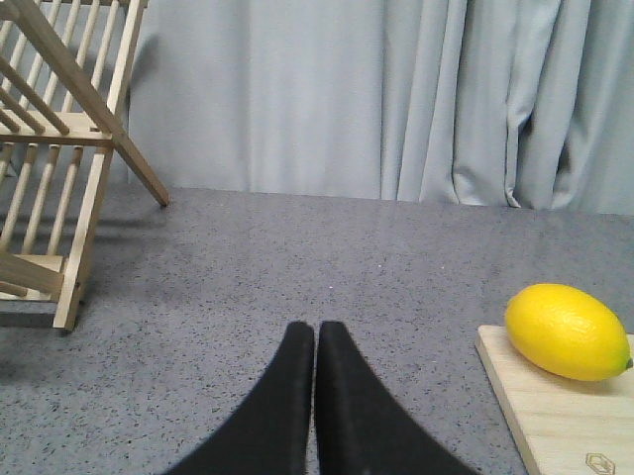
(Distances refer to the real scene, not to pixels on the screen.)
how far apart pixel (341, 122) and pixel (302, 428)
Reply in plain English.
distance from pixel (341, 122) to pixel (302, 428) is roughly 63.4 cm
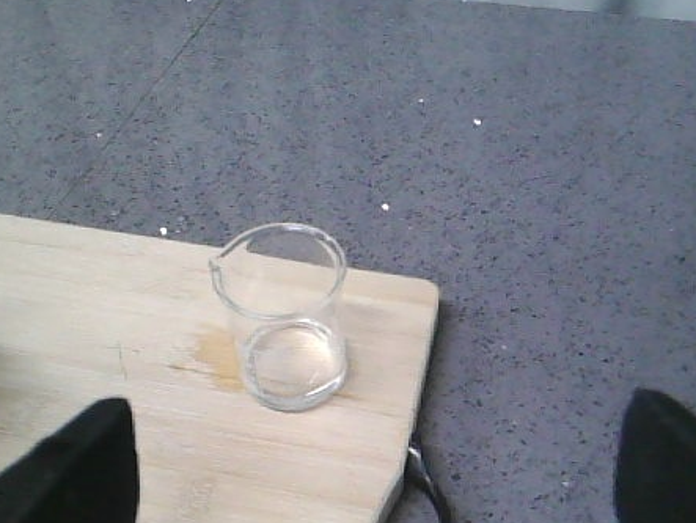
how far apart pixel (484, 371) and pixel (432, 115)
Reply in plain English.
distance from pixel (484, 371) to pixel (432, 115) is roughly 20.4 cm
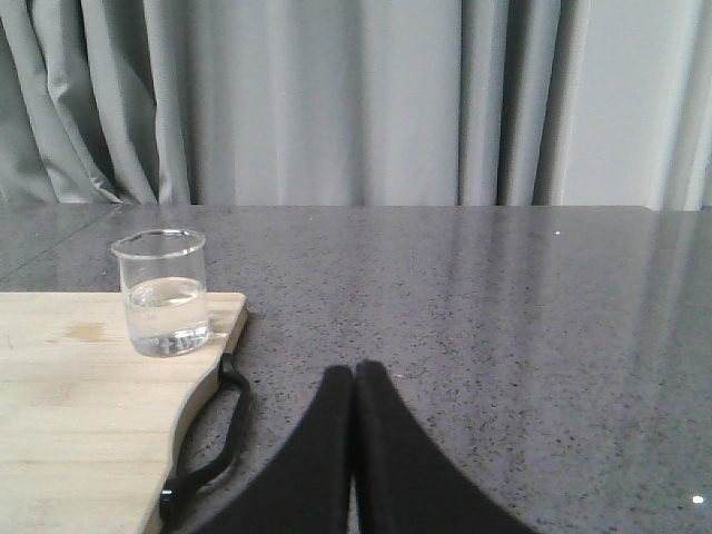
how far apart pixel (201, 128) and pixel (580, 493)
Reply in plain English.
distance from pixel (201, 128) to pixel (580, 493) is roughly 59.9 cm
